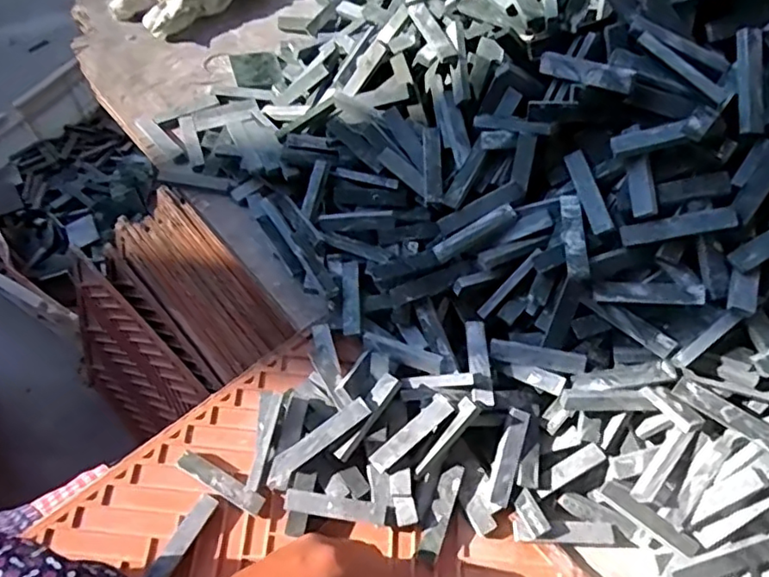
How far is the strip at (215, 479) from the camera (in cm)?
39.5
